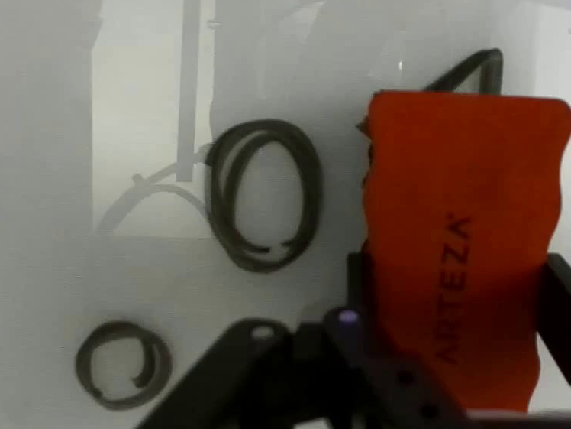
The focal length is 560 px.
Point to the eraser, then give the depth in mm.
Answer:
(475, 201), 147 mm

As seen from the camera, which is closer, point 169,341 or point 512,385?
point 512,385

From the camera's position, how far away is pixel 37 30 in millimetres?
192

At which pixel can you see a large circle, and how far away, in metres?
[312,185], 0.193 metres

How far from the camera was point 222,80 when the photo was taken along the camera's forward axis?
0.627ft

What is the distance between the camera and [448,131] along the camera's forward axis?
0.475 feet

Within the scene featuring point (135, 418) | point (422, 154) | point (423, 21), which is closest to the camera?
point (422, 154)

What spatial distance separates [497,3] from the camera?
0.600 feet

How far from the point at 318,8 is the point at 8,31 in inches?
3.93

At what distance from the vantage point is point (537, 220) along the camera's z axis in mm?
146

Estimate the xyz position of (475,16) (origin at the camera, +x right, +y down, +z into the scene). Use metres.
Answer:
(0.064, -0.066, 0.183)

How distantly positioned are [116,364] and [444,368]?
118mm

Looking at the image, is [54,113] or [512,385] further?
[54,113]

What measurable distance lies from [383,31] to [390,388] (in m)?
0.13

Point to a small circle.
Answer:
[84, 367]

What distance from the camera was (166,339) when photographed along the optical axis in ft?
0.68

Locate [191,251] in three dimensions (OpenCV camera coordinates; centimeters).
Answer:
(-3.2, 1.3, 20.1)

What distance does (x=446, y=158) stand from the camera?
5.75 inches

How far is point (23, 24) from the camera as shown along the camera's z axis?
0.630ft

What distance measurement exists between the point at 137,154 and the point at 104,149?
11 millimetres
